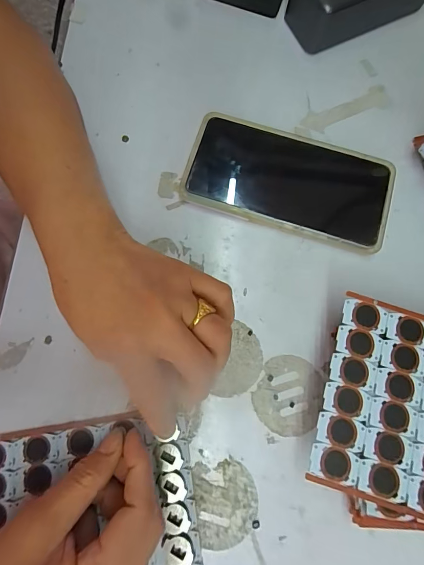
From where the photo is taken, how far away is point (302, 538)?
25.8cm

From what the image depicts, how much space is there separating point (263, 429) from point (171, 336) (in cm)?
10.9

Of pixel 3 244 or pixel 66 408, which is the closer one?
pixel 66 408

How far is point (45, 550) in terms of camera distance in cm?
19.7

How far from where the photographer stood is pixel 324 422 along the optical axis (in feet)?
0.74

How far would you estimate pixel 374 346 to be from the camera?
0.23 m

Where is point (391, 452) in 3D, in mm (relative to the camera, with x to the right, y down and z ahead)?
(110, 101, 226)

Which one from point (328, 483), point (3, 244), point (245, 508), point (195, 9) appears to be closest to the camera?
point (328, 483)

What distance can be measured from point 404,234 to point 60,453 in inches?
12.24

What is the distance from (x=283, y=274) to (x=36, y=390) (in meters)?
0.21

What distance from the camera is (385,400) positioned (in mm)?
228

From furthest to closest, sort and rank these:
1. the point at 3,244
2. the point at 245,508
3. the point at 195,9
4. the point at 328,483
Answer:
the point at 3,244 → the point at 195,9 → the point at 245,508 → the point at 328,483

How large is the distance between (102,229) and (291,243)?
0.486 ft

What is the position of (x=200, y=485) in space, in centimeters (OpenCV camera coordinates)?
(-0.8, 13.6, 25.9)

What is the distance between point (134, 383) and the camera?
21.3 centimetres

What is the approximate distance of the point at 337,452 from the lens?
0.738ft

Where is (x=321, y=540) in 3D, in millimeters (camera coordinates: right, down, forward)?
(75, 169, 258)

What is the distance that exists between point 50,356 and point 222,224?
0.17 m

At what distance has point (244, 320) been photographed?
26.7 cm

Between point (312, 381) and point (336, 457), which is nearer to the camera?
point (336, 457)

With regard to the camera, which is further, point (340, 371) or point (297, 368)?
point (297, 368)

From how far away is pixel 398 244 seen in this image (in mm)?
276
